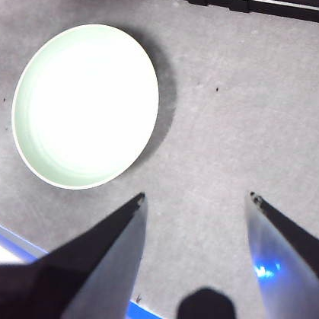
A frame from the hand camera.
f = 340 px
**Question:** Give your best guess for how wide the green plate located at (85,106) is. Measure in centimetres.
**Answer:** 20.0

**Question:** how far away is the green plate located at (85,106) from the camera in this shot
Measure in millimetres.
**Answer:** 439

